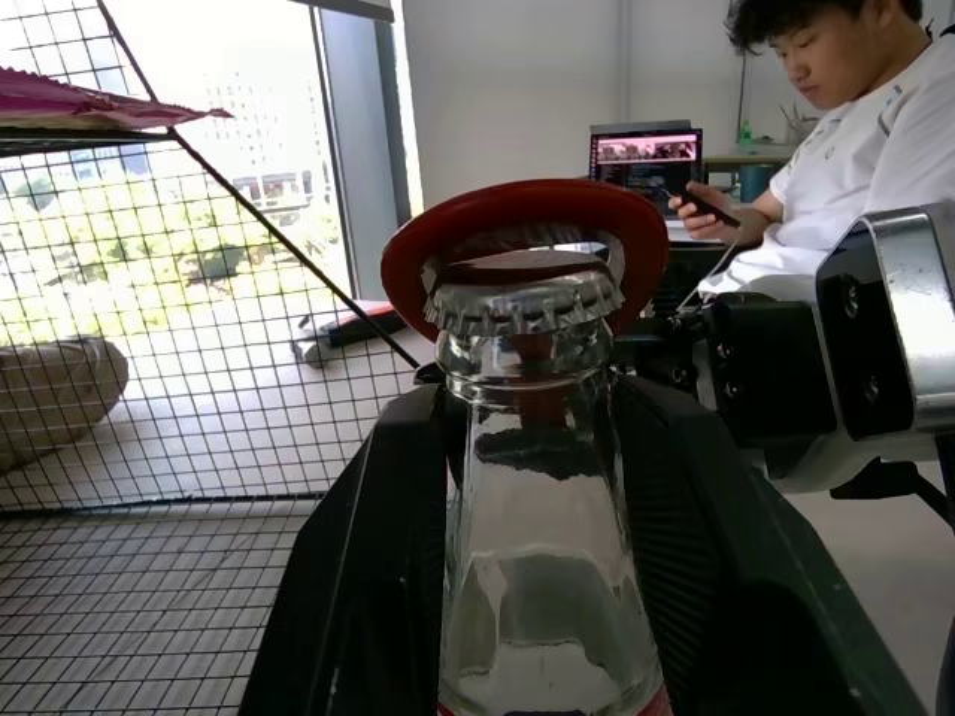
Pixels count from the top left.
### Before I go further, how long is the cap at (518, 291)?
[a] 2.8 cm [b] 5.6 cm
a

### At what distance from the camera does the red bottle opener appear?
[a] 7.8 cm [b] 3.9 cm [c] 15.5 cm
a

